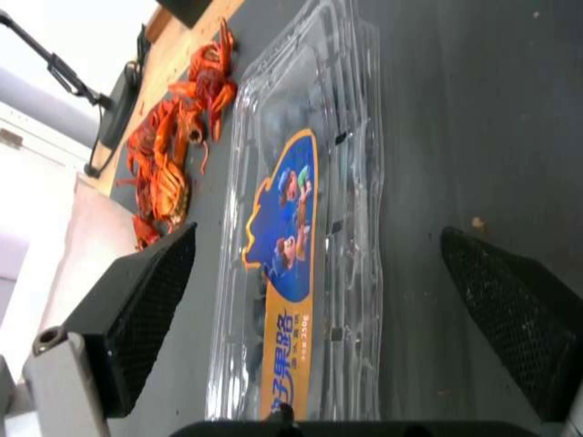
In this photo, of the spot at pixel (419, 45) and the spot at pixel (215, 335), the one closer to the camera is the spot at pixel (419, 45).
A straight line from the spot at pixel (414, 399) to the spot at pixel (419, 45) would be 14.2 centimeters long.
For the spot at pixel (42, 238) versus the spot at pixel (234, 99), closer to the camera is the spot at pixel (234, 99).
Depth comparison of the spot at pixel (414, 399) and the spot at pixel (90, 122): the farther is the spot at pixel (90, 122).
